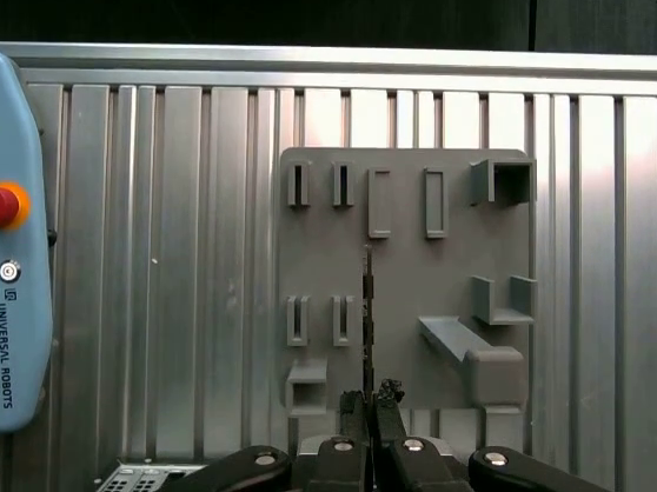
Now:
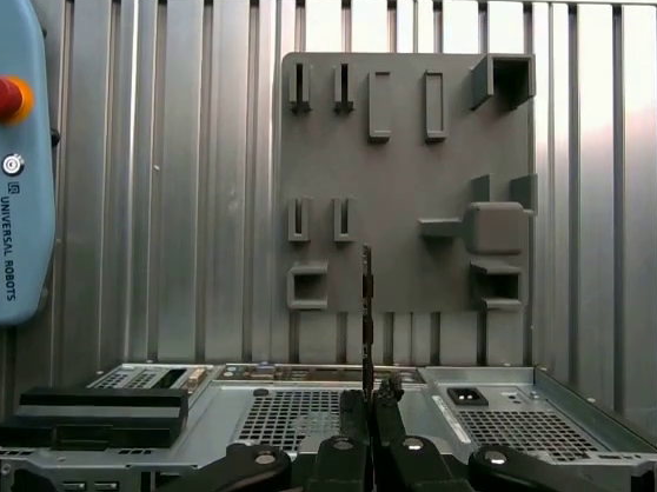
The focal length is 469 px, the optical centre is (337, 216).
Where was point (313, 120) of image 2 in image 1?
[312, 217]
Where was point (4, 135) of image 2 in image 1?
[0, 241]
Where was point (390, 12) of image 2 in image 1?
[390, 101]
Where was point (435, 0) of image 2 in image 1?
[435, 92]
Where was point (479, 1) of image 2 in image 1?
[480, 93]
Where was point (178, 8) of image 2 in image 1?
[176, 101]
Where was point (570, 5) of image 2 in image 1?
[571, 96]
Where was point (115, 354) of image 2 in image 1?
[113, 451]
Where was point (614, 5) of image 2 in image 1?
[615, 96]
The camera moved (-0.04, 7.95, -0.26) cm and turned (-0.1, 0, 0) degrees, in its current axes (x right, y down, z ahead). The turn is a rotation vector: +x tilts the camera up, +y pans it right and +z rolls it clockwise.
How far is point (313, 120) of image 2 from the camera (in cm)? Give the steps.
In image 1: (312, 217)
Lens distortion: small
Without the rotation = (312, 217) rotated by (0.1, 0, 0) degrees = (312, 216)
Shift in y = 216 - 120 = 96 px
Pixels from centre = 216 - 216 = 0 px
Depth = (focal length * move down - pixels from centre * move ahead) / shift = (469 * 7.95 - 0 * (-0.26)) / 96 = (3728.55 - 0) / 96 = 3728.55 / 96 = 38.8 cm
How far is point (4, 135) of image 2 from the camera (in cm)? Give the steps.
In image 1: (0, 241)
Lens distortion: small
Without the rotation = (0, 241) rotated by (0.1, 0, 0) degrees = (0, 240)
Shift in y = 240 - 135 = 105 px
Pixels from centre = 240 - 216 = 24 px
Depth = (focal length * move down - pixels from centre * move ahead) / shift = (469 * 7.95 - 24 * (-0.26)) / 105 = (3728.55 - (-6.24)) / 105 = 3734.79 / 105 = 35.6 cm
